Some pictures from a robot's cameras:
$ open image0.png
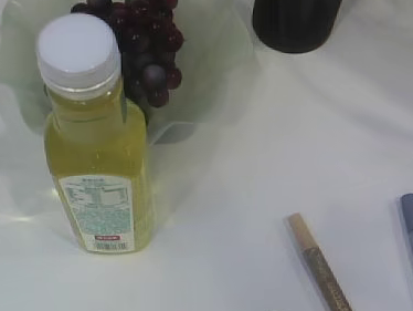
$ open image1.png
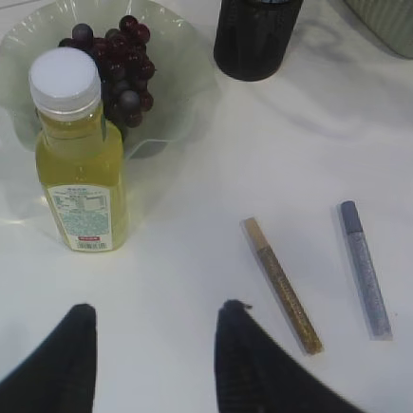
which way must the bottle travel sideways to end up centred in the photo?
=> right
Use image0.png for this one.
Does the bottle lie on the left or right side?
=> left
